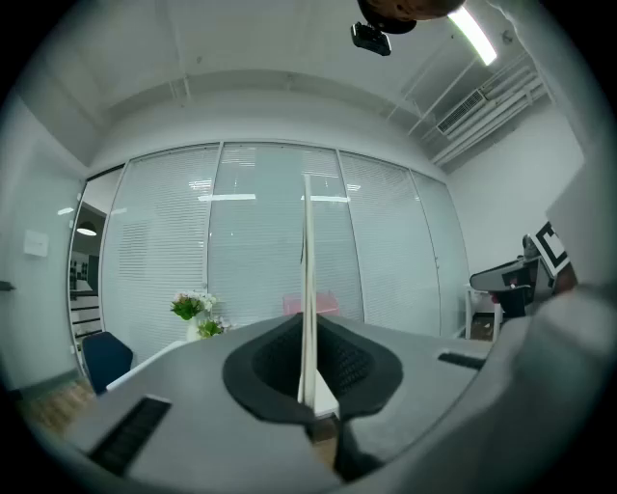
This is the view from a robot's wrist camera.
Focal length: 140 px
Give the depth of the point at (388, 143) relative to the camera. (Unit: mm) 1653
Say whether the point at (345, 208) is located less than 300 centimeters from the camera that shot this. yes
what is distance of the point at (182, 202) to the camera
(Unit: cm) 87.3
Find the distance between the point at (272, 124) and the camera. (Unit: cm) 123.2
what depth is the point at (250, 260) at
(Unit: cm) 91.6
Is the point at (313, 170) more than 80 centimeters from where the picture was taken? yes
